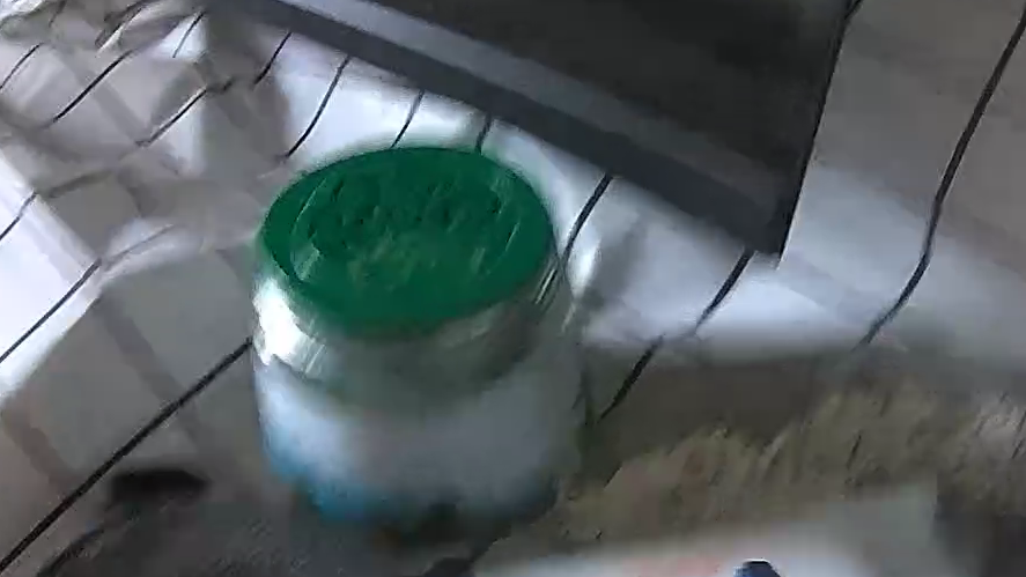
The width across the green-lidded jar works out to 0.07 metres.
